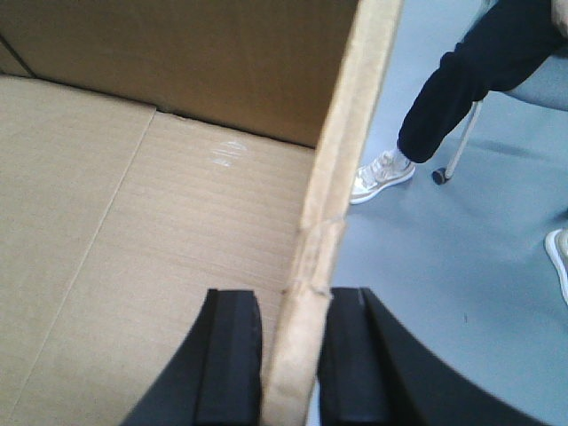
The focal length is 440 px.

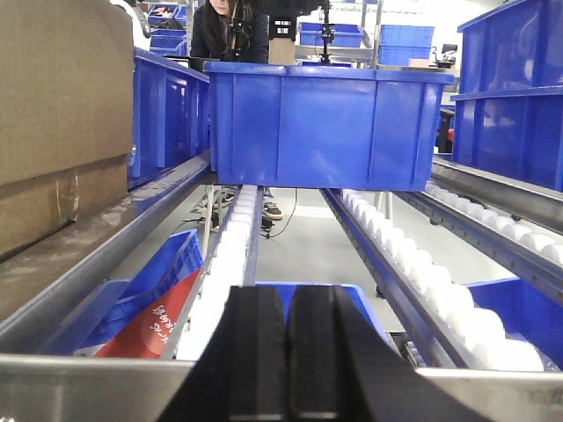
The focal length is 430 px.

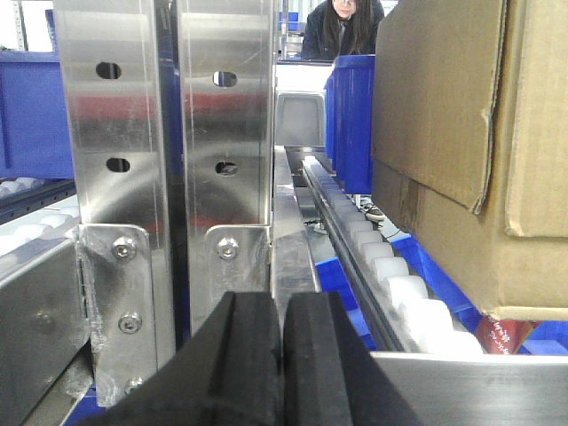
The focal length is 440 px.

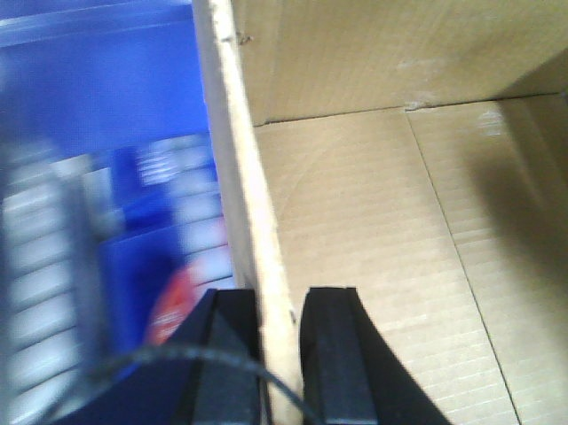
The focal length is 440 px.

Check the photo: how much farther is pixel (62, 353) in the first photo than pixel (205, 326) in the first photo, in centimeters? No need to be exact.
18 centimetres
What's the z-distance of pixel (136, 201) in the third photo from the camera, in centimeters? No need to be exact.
24 centimetres
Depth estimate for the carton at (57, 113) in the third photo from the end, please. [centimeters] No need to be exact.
28 centimetres
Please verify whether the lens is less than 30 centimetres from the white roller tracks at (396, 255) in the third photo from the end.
No
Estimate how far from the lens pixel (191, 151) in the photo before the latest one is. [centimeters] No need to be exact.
24 centimetres
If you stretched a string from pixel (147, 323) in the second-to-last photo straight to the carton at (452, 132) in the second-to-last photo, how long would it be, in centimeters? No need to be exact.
22 centimetres
